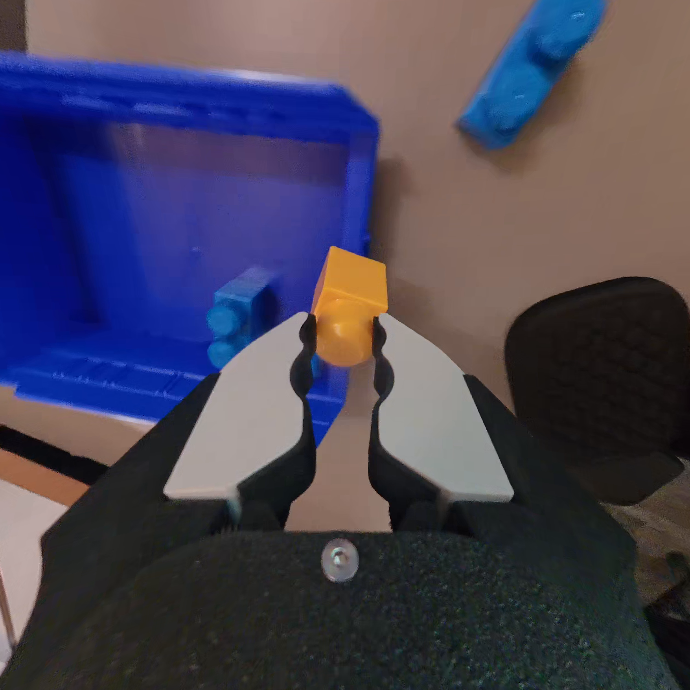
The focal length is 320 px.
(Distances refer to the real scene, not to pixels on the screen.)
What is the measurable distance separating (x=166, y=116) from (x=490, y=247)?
24.2cm

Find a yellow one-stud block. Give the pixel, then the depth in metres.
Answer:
(352,290), 0.144 metres

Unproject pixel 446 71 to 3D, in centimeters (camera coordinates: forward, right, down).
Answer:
(19.7, 6.4, -17.2)

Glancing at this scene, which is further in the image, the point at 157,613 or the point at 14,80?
the point at 14,80

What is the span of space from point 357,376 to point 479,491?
0.26m

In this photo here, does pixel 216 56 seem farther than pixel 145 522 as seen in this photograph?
Yes

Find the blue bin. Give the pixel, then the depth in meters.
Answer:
(359,176), 0.187 meters

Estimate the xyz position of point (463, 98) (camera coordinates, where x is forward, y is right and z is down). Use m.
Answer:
(0.202, 0.076, -0.159)

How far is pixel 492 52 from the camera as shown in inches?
7.45

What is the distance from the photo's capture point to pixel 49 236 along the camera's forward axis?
28.0 cm

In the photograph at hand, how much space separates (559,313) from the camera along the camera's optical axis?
24.6cm

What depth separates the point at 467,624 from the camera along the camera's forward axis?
4.3 centimetres

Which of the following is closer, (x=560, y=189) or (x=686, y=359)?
(x=560, y=189)

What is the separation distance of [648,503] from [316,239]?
1.78 meters

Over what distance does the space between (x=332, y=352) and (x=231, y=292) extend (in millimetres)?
153

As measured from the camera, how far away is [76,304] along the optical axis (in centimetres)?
31.4

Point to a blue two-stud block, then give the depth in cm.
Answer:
[535, 66], 15.6 cm

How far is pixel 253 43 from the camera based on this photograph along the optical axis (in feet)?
0.67

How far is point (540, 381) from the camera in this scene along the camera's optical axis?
0.27 meters

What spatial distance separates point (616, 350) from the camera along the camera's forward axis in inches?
9.78
